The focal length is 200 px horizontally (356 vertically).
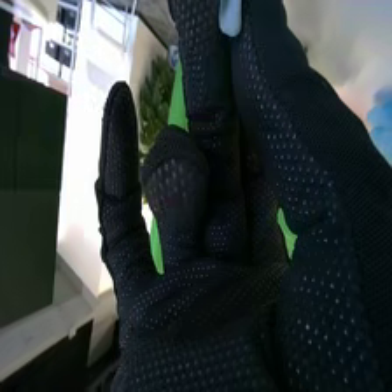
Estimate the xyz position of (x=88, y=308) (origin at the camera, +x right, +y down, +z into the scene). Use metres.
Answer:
(-1.846, 1.087, 3.307)

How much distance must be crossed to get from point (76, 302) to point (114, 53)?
2367 mm

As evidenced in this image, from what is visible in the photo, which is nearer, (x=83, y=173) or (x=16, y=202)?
(x=16, y=202)

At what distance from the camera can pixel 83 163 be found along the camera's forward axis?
333.9 cm

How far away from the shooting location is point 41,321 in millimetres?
2891

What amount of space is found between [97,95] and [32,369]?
2.383 meters

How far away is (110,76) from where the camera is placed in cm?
290.3

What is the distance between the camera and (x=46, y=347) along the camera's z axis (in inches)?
106.79

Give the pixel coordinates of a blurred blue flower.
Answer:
[382, 123]

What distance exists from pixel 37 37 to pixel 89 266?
13.890 ft

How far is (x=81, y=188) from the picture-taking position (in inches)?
132.15

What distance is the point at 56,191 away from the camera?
566mm

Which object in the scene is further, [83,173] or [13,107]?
[83,173]

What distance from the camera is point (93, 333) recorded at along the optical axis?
11.080 feet

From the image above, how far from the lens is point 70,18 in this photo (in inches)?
174.67

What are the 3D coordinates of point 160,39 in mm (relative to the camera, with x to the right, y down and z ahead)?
(-667, -1535, 3469)

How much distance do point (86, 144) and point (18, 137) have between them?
10.491 ft
